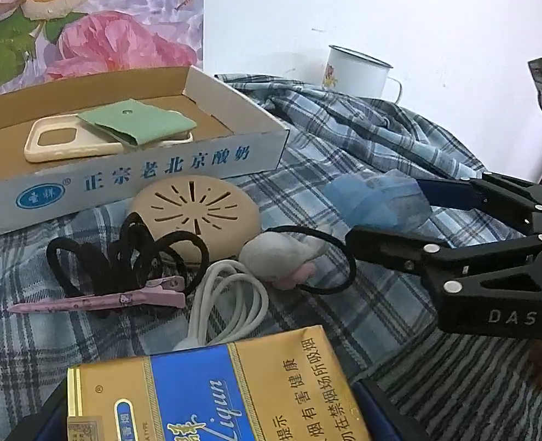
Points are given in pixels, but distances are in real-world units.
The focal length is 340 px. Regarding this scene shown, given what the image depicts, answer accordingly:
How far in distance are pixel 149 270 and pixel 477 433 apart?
17.5 centimetres

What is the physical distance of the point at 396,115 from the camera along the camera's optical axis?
0.472 m

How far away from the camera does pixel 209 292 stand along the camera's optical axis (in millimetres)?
142

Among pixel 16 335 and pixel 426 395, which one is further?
pixel 426 395

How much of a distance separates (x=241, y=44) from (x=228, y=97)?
215mm

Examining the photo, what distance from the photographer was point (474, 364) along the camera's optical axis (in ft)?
0.514

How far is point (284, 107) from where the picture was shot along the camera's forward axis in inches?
14.39

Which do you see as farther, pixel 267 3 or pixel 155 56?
pixel 267 3

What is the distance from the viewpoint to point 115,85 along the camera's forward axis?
318 mm

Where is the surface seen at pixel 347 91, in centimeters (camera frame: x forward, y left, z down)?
(48.5, -12.1, -20.1)

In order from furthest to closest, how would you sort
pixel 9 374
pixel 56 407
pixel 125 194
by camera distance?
pixel 125 194 → pixel 9 374 → pixel 56 407

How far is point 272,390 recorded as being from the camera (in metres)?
0.089

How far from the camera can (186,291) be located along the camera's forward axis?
0.146 meters

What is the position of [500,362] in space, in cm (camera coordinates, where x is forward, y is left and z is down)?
(15.6, -14.4, 7.5)

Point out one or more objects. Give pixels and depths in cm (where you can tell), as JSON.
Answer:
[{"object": "gold-and-blue cigarette pack", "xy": [219, 437], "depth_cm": 7.5}, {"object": "shallow cardboard box", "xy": [121, 174], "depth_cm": 19.5}, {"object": "small grey plush toy", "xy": [274, 256], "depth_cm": 15.5}, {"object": "coiled white cable", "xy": [230, 305]}, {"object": "cream phone case", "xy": [66, 147], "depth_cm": 23.0}, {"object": "green cloth", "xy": [137, 125], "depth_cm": 25.6}]

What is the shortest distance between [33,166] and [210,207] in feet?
0.516

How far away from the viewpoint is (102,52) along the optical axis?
12.10 inches

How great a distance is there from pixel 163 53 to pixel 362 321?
0.349 metres
